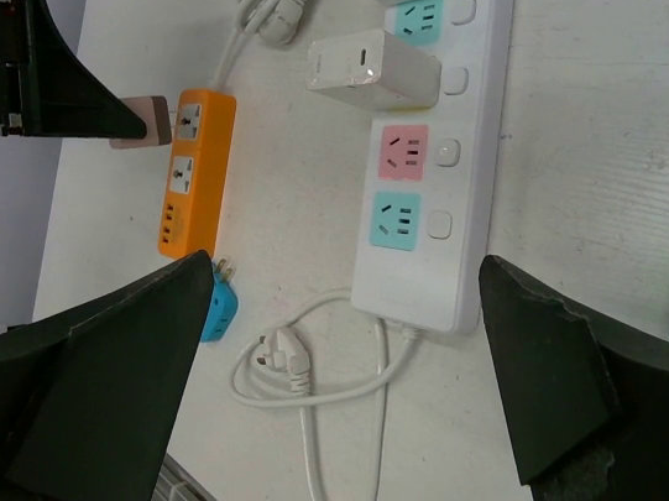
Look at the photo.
Taking x as the pixel column, increasing rightward, which object would argmax over x return: the plug at (371, 71) or the orange power strip at (207, 111)?
A: the orange power strip
B: the plug

B: the plug

Does the orange power strip at (207, 111) fall short of being as far from the camera as the plug at (371, 71)?
A: no
B: yes

A: no

Would it be wrong to say the gripper is to the left of the white power strip at (432, 161) in the wrist camera image?
A: yes
B: no

B: no

From the camera's perspective, should a hand pushing the orange power strip at (207, 111) sideways toward the gripper start on its left or right side?
A: left
B: right

A: left

A robot ignoring depth compares the image sizes of the plug at (371, 71) and the orange power strip at (207, 111). Would it overestimate or underestimate the true size of the orange power strip at (207, 111) relative to the plug at (371, 71)?
A: overestimate
B: underestimate

B: underestimate

